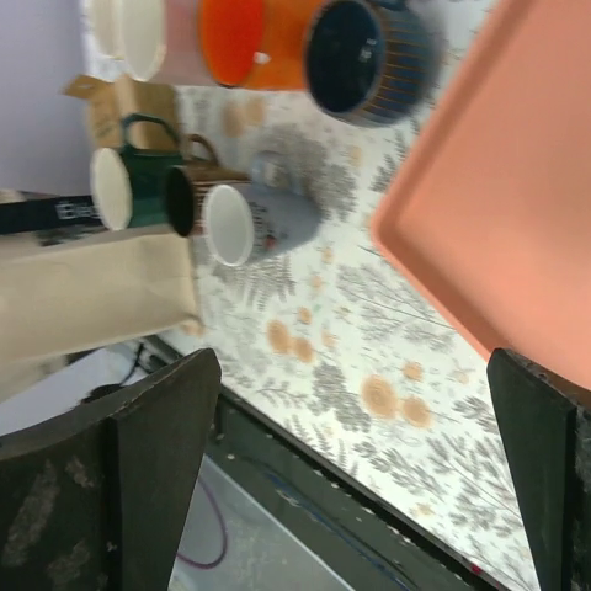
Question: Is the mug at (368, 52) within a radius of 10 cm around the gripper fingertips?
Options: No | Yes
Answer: No

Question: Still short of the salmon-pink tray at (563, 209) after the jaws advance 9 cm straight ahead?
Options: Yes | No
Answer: Yes

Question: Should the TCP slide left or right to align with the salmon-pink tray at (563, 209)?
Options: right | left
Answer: right

